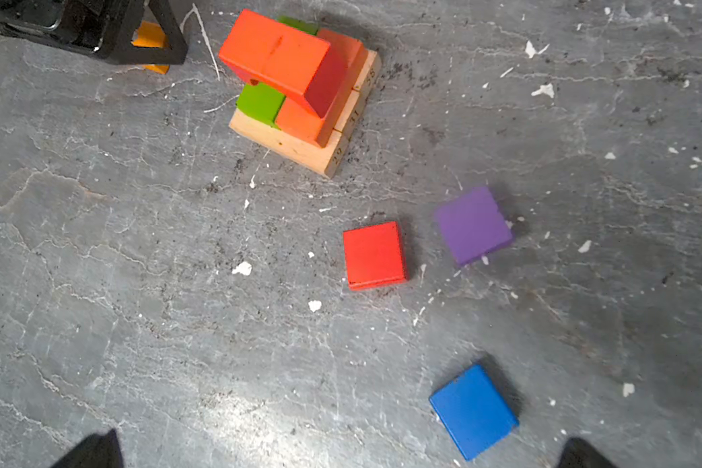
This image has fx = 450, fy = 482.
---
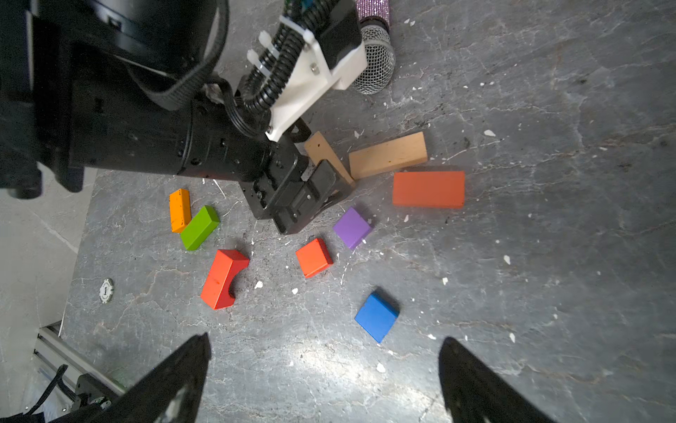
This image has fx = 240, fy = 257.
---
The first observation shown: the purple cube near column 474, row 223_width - 0.03 m
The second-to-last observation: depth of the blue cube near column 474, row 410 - 0.21 m
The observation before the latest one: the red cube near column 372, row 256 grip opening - 0.03 m
